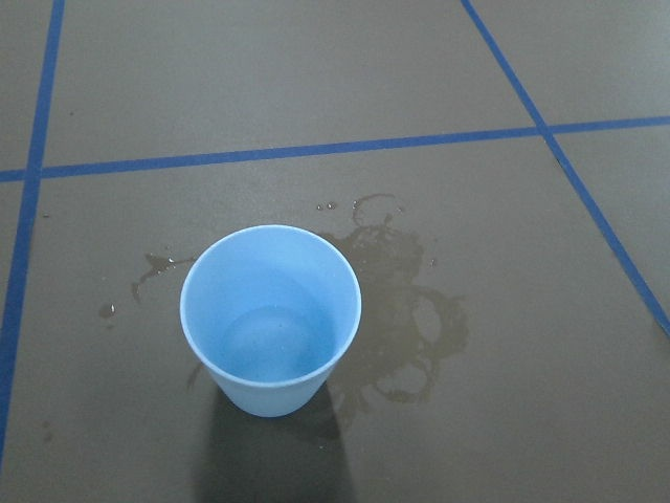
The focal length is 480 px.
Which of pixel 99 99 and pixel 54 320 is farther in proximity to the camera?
pixel 99 99

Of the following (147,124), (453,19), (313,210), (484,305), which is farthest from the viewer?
(453,19)

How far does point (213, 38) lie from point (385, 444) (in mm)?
367

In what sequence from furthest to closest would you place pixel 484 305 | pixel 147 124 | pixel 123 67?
pixel 123 67
pixel 147 124
pixel 484 305

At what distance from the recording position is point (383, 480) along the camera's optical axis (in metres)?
0.250

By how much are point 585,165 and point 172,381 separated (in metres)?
0.355

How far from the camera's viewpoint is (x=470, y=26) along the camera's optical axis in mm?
489

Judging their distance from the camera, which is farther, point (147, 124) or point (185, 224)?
point (147, 124)

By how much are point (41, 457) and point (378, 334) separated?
0.617ft

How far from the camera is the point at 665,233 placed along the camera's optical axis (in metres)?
0.368

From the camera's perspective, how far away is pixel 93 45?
1.338ft

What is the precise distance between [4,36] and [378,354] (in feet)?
1.325

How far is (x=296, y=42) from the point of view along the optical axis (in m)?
0.441

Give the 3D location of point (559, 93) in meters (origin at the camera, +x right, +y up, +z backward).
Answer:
(0.208, 0.144, -0.447)

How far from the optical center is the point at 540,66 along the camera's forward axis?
46.5cm

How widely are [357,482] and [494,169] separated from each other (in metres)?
0.255

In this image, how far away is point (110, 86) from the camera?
0.384 m

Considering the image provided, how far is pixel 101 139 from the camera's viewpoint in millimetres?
353

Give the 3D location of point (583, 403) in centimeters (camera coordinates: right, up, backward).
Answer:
(14.7, -9.1, -28.6)

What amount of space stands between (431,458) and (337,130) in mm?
248

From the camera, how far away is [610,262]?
34.6cm

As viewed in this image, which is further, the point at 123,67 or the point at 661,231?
the point at 123,67

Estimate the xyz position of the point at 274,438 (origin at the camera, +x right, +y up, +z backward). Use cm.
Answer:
(-3.2, -10.0, -25.5)
